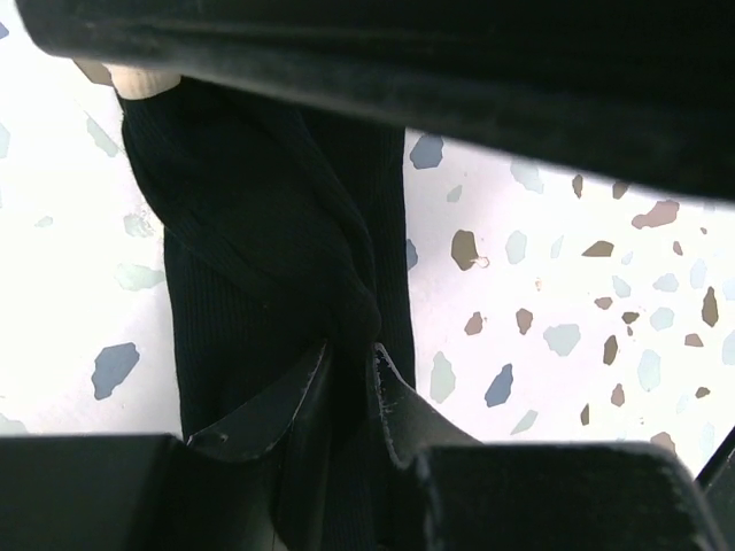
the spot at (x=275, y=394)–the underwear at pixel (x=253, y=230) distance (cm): 5.7
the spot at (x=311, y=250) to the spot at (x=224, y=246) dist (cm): 2.6
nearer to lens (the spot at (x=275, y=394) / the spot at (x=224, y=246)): spot at (x=275, y=394)
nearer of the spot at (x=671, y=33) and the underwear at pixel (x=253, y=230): spot at (x=671, y=33)
